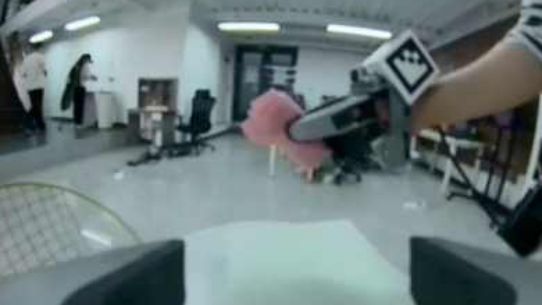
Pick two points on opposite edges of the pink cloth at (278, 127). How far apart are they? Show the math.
Actual size ≈ 11.7 cm
Edges: (253, 102), (317, 166)
Size in pixels = √((317 - 253)² + (166 - 102)²) = 91 px
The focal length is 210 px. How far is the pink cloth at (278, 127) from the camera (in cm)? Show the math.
Depth = focal length × actual size / size in pixels = 210 × 11.7 / 91 = 27.0 cm
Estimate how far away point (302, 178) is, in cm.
273.6
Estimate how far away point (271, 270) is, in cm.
26.4
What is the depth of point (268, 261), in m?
0.281
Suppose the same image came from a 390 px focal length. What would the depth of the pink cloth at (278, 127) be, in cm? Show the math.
Depth = focal length × actual size / size in pixels = 390 × 11.7 / 91 = 50.1 cm
